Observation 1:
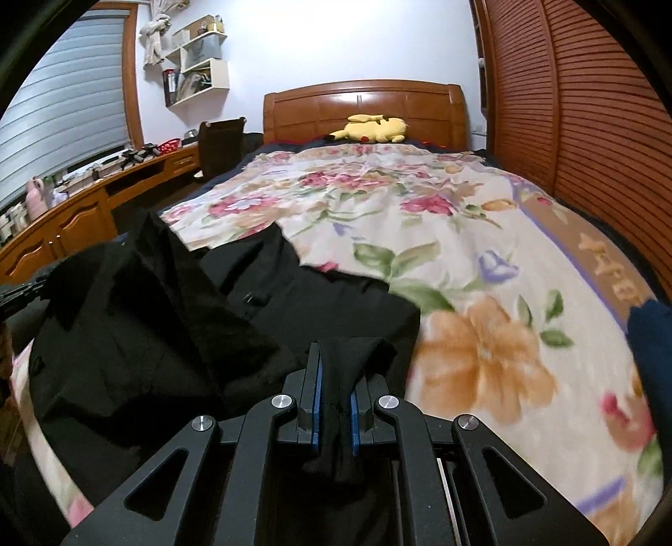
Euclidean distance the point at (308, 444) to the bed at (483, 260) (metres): 0.395
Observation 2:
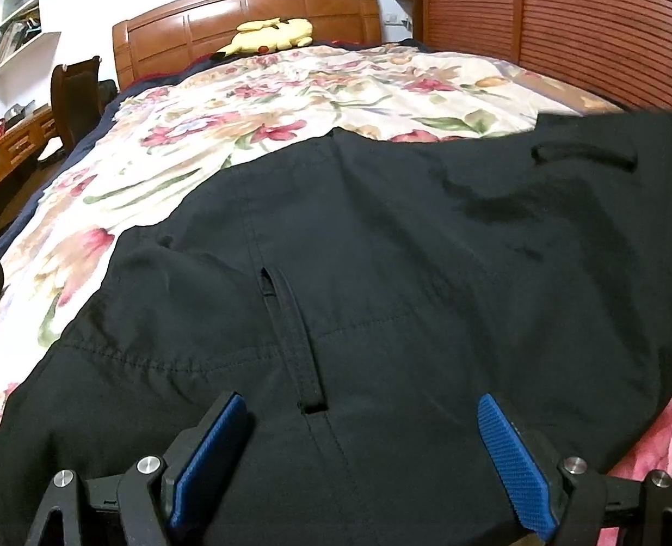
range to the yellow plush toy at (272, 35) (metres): 1.329
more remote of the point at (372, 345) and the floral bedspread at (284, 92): floral bedspread at (284, 92)
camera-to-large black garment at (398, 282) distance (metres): 0.177
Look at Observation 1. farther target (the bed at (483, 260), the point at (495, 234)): point at (495, 234)
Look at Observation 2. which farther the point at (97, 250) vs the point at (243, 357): point at (97, 250)
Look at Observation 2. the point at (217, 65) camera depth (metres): 1.289
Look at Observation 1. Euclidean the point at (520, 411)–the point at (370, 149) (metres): 1.537
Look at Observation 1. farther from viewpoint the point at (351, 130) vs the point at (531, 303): point at (351, 130)
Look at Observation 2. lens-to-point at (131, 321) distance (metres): 0.178
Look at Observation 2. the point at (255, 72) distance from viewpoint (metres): 1.147
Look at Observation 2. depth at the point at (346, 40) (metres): 1.533
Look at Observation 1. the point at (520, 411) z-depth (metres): 0.176
